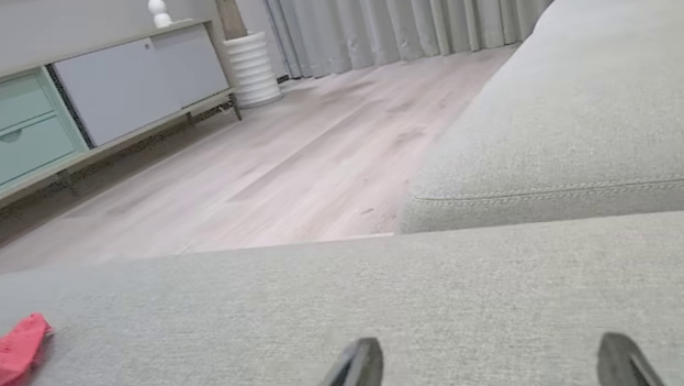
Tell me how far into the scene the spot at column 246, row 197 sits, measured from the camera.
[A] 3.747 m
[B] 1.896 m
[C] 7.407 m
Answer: B
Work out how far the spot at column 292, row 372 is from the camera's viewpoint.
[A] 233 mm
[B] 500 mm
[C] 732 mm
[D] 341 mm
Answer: A
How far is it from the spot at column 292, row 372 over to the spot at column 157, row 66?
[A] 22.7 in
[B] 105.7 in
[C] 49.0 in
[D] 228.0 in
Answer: B
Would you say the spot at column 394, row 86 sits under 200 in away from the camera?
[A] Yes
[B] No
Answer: A
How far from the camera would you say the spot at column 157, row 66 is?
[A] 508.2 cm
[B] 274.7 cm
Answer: B
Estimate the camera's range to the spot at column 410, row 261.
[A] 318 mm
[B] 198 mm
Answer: A
